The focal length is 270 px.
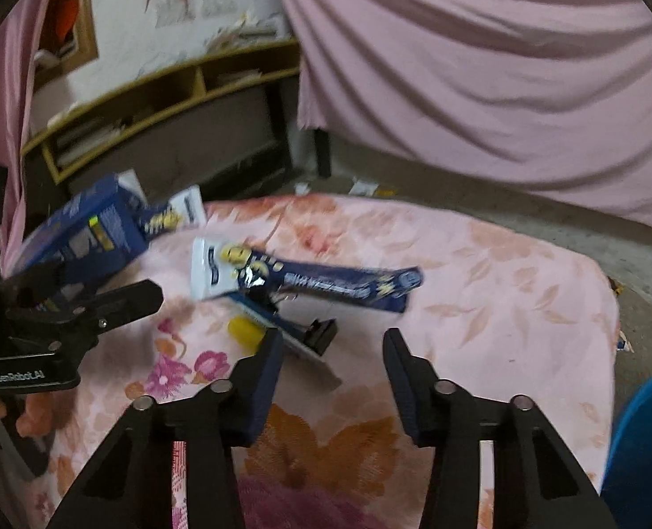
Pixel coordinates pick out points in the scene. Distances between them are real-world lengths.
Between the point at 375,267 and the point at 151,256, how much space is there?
0.658ft

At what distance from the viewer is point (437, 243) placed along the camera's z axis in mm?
190

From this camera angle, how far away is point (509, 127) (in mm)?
598

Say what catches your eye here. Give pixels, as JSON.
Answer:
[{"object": "large blue carton", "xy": [83, 235]}, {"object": "blue bin", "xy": [650, 434]}]

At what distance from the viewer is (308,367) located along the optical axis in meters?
0.136

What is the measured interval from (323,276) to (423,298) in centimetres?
6.7

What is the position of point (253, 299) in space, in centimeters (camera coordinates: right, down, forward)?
(-4.4, 2.2, 16.3)

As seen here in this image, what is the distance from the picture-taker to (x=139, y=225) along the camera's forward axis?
0.218 metres

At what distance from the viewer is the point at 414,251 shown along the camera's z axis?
0.191m

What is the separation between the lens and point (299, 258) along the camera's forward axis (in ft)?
0.681

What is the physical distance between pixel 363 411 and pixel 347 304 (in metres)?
0.073

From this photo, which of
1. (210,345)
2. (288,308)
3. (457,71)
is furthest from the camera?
(457,71)

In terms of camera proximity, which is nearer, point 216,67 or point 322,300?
point 322,300

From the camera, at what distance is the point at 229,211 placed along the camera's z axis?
0.878 ft

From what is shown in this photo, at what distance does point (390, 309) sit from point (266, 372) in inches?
3.69

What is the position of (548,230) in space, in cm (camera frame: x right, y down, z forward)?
(82.6, -12.7, 75.5)

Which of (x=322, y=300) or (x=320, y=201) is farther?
(x=320, y=201)

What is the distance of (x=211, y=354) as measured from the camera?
0.143 meters
